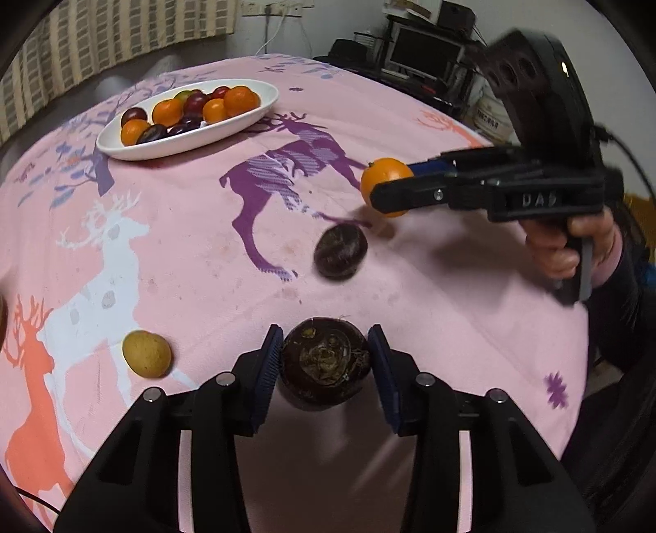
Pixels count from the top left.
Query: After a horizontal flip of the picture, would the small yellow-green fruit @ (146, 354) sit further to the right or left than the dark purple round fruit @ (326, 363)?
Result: right
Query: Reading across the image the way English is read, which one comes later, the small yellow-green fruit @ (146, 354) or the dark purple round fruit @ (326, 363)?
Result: the dark purple round fruit
